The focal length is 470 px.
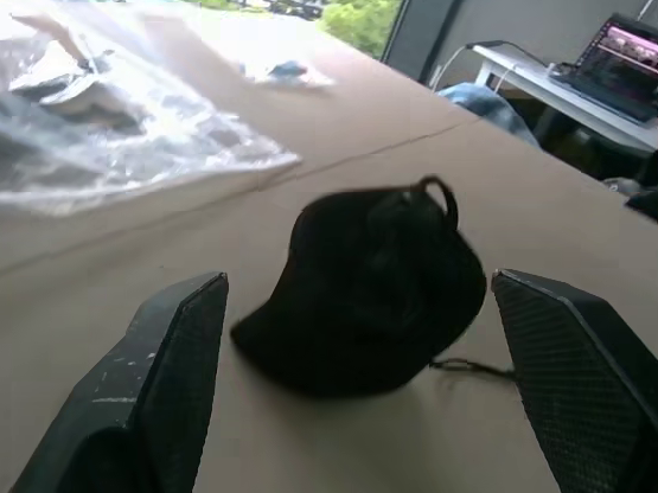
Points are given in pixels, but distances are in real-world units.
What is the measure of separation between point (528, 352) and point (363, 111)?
0.474 metres

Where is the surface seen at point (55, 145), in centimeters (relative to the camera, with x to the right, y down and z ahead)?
(-15.2, -5.7, 25.5)

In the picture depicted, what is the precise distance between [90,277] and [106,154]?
92 millimetres

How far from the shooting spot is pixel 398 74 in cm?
71.6

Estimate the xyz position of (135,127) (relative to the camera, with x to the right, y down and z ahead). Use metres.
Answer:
(-0.129, -0.080, 0.308)

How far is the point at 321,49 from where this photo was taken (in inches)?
26.84

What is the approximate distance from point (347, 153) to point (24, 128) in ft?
0.842

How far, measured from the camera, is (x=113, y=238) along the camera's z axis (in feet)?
0.810

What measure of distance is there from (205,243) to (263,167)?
105mm

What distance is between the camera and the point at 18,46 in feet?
0.994

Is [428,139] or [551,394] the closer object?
[551,394]

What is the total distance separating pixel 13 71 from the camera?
279 mm

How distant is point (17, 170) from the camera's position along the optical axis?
0.235 meters

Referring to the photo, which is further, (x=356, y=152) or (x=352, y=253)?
(x=356, y=152)

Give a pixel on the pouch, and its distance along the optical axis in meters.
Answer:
(368, 289), 0.189 meters

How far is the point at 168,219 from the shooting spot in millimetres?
275

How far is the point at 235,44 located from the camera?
1.865 ft

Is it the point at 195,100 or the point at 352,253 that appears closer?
the point at 352,253
